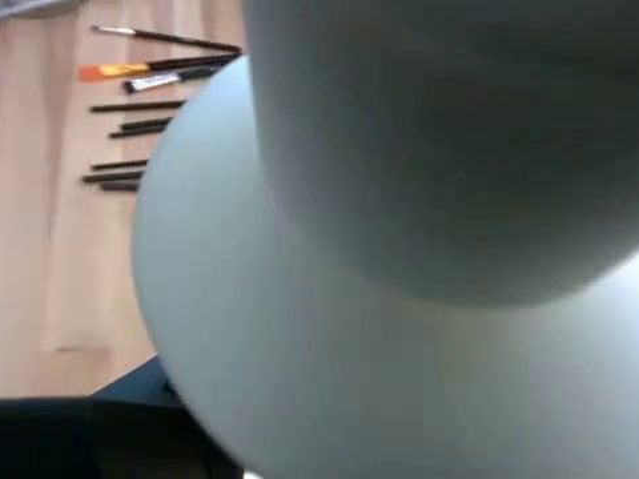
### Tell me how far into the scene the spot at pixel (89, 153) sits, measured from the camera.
34.8cm

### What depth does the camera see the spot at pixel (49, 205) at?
32.0cm

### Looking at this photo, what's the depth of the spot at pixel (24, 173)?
32.5cm

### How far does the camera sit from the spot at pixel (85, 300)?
29.8cm

